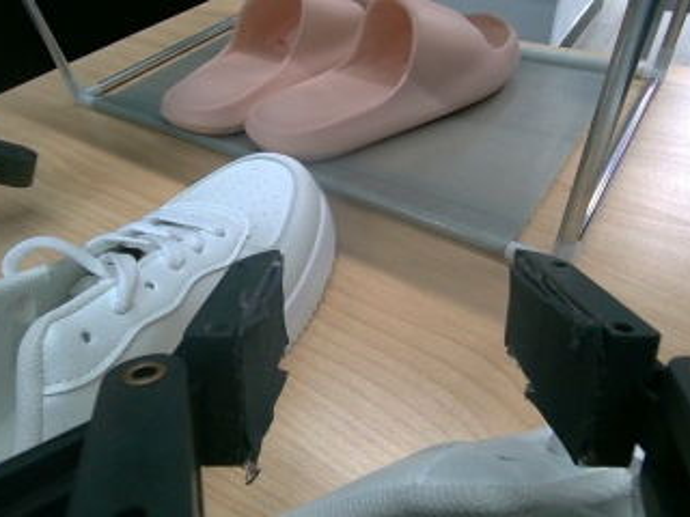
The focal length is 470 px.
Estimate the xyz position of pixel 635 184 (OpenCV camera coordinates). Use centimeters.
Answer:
(19.2, -4.9, 30.3)

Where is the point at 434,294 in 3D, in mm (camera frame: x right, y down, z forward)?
(50, 20, 259)

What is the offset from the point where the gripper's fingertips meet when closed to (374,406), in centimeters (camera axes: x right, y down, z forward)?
(0.2, 6.1, 10.6)

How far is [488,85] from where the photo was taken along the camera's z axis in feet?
1.24

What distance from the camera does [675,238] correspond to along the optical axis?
0.27 metres

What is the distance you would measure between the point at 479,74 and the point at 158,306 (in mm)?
315

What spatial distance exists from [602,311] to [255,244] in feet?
0.54

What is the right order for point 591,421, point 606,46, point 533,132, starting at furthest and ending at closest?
point 606,46 → point 533,132 → point 591,421

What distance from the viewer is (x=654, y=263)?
257 mm

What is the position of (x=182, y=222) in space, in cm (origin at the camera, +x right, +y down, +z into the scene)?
(-7.2, -1.6, 21.0)

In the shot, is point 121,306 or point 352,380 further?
point 352,380

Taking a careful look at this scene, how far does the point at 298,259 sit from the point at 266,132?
14.8cm

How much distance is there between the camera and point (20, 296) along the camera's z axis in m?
0.17

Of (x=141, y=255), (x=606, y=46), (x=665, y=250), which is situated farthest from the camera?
(x=606, y=46)

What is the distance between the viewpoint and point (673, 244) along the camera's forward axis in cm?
26.5

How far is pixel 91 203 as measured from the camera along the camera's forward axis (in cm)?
35.8

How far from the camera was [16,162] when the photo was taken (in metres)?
0.32

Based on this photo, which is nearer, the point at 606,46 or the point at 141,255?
the point at 141,255

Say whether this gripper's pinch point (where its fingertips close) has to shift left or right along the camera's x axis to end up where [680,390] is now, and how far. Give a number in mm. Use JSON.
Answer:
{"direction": "right", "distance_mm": 35}

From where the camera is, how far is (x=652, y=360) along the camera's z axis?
0.230 feet

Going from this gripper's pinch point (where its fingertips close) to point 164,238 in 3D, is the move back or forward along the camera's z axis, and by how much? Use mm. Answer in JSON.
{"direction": "forward", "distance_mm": 84}

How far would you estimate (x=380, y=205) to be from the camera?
0.31m

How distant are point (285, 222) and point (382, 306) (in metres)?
0.07

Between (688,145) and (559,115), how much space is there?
0.298ft

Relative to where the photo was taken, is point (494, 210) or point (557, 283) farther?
point (494, 210)

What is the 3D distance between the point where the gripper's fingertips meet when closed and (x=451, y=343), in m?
0.14
